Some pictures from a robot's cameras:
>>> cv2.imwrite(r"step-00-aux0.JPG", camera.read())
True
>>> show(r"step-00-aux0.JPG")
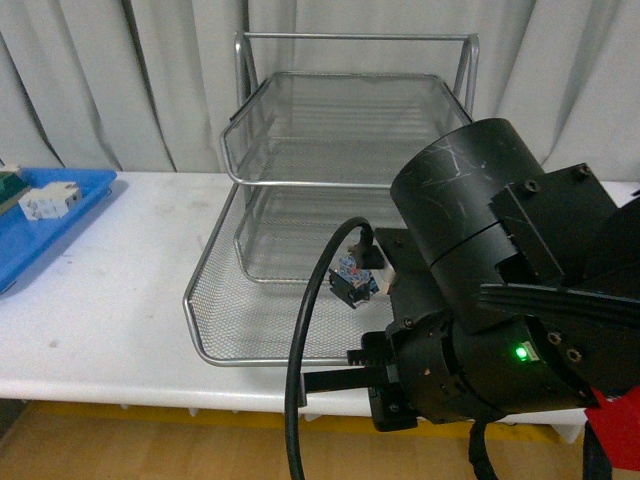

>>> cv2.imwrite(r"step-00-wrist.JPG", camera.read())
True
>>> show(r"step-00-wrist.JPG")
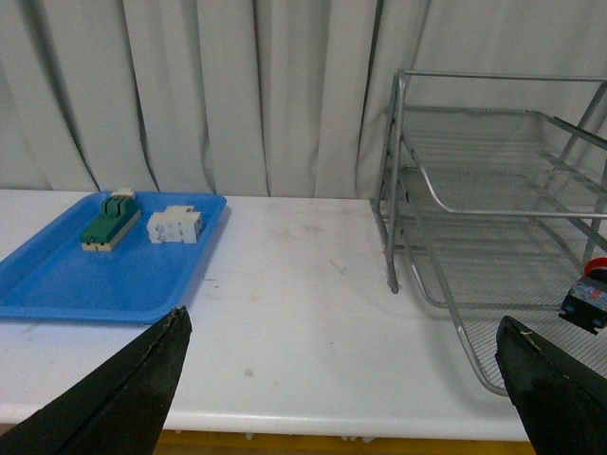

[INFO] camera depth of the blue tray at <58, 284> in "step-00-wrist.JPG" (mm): 519
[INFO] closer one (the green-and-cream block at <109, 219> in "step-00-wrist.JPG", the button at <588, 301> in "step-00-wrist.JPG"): button
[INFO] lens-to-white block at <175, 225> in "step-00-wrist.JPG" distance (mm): 574
